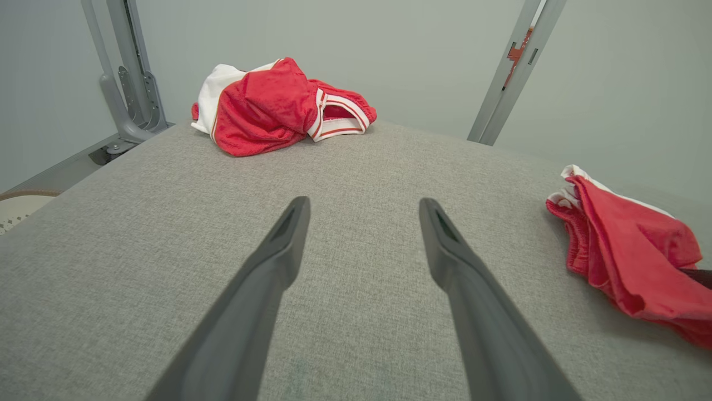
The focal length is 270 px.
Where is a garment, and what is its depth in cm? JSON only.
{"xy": [265, 106], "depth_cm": 29.5}
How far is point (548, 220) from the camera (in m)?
0.284
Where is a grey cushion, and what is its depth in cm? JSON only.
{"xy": [124, 257], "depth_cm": 19.1}
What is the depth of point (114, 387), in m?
0.138
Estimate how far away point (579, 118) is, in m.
0.662
